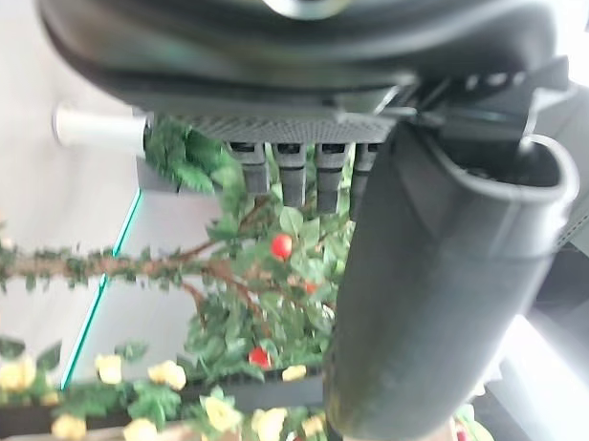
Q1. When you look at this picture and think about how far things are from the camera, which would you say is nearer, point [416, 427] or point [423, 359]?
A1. Point [423, 359].

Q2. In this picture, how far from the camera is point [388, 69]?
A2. 4.7 cm.

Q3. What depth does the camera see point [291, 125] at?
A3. 8.0 cm.

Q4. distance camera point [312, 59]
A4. 4.6 cm.

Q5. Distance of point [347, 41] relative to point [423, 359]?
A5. 7.2 cm.

